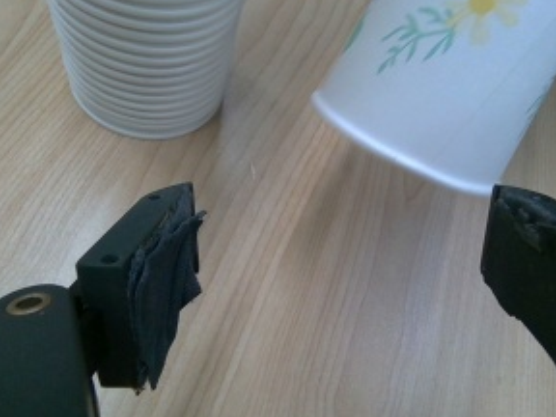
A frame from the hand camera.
depth of the surface at (72, 82) ... 18 centimeters.
nearest to cam (the surface at (416, 31)|the surface at (4, 259)) ... The surface at (416, 31).
farther from viewpoint the surface at (273, 85) vs the surface at (124, 375) ... The surface at (273, 85).
nearer to lens (the surface at (211, 416) / the surface at (275, 190)) ... The surface at (211, 416).
d(the surface at (275, 190), the surface at (4, 259)) ... 11 centimeters.
